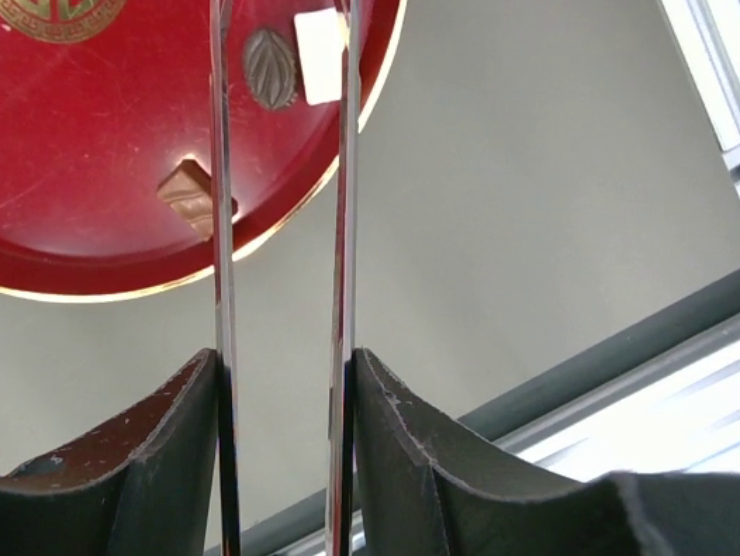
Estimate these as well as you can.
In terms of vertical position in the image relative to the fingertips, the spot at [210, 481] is further down.
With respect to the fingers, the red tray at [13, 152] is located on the left.
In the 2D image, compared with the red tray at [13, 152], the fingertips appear lower.
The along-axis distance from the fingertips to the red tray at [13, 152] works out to 13.7 centimeters.
